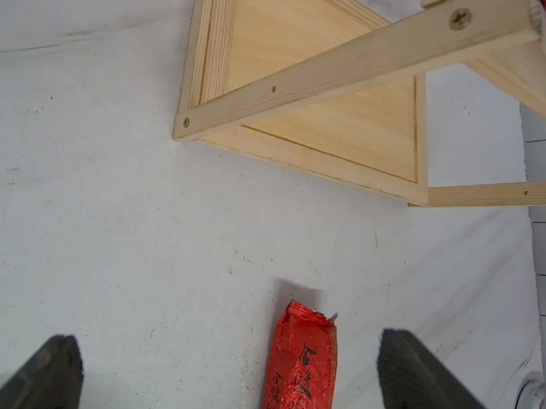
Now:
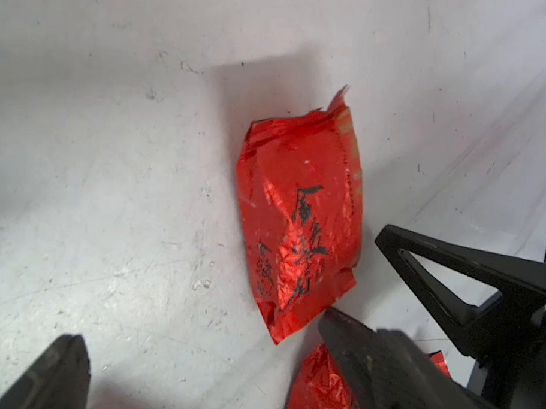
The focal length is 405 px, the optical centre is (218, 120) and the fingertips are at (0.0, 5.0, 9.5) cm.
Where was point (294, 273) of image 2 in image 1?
[291, 399]
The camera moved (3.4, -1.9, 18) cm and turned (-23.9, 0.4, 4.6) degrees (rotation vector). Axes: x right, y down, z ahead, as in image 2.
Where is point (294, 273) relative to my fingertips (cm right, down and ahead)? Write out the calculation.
Match in image 1: (291, 399)
Lens distortion: small, but non-square pixels can throw off triangulation
Estimated depth ≈ 15.9 cm
Right of the camera ≈ 3.0 cm
Down from the camera ≈ 5.7 cm
From the fingertips = (right, down, depth) - fingertips = (3.0, 5.7, 15.9) - (0.0, 5.0, 9.5) = (3.0, 0.7, 6.4) cm
Would closing now pinch that exact spot? no
